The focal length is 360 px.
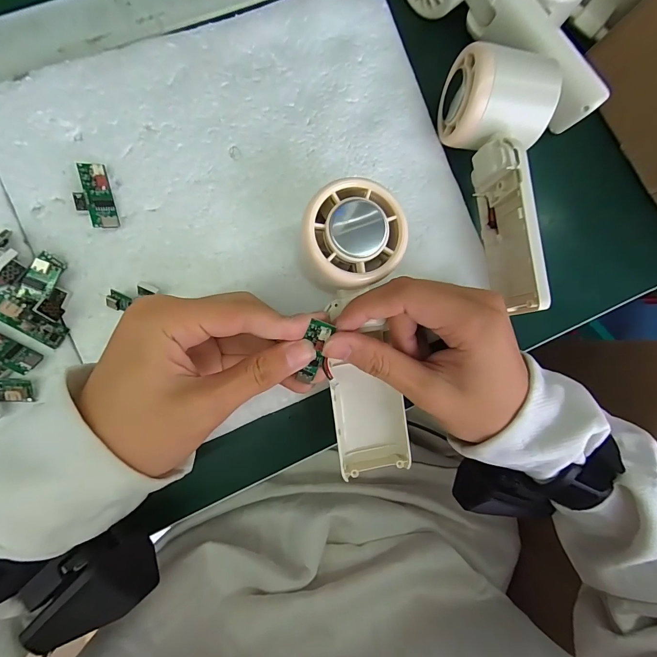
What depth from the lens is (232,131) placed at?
0.757 feet

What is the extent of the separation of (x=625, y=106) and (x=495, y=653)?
379mm

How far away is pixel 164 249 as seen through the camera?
0.224 meters

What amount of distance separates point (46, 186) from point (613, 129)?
0.390 metres

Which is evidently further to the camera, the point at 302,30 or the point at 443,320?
the point at 302,30

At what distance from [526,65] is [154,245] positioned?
256 mm

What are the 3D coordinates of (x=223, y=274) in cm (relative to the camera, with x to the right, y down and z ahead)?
(-6.7, -3.5, 22.9)

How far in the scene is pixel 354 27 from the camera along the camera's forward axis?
241 millimetres

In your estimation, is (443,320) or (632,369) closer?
(443,320)

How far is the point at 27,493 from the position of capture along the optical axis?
142 millimetres

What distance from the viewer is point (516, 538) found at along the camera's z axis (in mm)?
344

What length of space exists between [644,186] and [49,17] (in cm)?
42.6

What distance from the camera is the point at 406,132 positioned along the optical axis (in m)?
0.245

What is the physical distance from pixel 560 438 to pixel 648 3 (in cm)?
26.2

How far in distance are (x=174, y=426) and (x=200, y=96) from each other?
0.673 ft

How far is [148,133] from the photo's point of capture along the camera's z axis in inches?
8.85

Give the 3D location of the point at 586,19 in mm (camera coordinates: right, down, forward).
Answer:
(179, -215, 248)

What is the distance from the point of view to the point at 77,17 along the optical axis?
0.748ft

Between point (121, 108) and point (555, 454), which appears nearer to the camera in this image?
point (555, 454)

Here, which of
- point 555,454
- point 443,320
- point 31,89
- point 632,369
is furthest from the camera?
point 632,369

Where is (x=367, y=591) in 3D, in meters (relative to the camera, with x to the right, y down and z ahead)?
(0.029, 0.195, 0.265)

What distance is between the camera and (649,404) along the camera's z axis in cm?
30.3

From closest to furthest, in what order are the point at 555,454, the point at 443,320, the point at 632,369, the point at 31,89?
the point at 443,320
the point at 555,454
the point at 31,89
the point at 632,369
